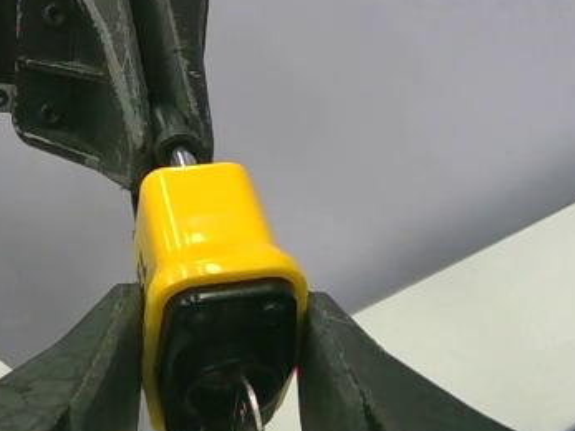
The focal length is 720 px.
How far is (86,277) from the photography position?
0.792 m

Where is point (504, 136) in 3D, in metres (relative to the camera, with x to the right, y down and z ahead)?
(0.245, -0.089, 0.838)

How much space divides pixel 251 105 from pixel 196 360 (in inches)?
25.25

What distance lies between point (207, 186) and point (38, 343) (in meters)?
0.746

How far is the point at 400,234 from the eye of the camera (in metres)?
0.864

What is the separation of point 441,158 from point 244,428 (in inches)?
28.85

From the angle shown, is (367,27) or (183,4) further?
(367,27)

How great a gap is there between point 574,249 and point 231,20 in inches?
16.98

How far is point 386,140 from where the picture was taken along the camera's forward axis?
805mm

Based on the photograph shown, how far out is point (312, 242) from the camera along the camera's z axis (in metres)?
0.840

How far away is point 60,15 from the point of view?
21.3 cm

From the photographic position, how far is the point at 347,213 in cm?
83.3

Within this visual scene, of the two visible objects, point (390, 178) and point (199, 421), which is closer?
point (199, 421)

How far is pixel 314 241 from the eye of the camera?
839 millimetres

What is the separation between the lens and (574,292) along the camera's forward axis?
0.734m

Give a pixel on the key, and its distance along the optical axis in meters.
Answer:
(247, 403), 0.128 meters

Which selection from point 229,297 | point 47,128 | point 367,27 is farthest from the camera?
point 367,27

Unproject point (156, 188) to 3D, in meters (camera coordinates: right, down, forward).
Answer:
(-0.025, -0.005, 0.138)
